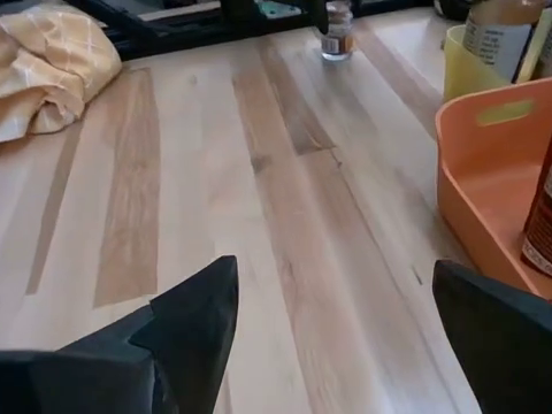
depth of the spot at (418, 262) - 25.6 centimetres.
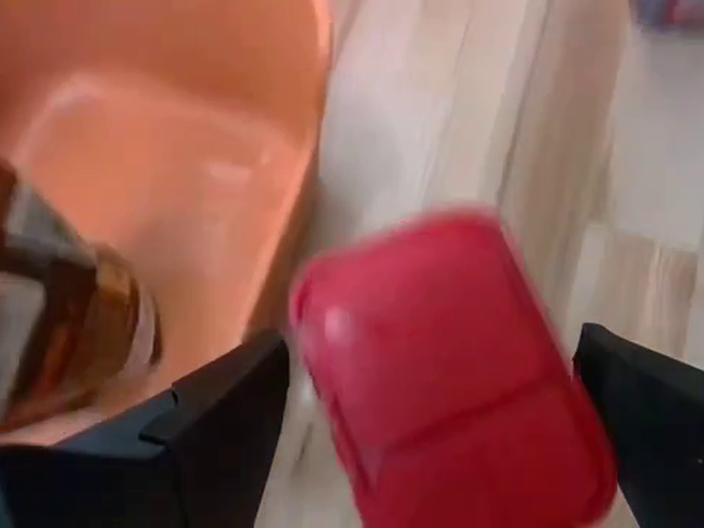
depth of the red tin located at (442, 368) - 8.8 centimetres.
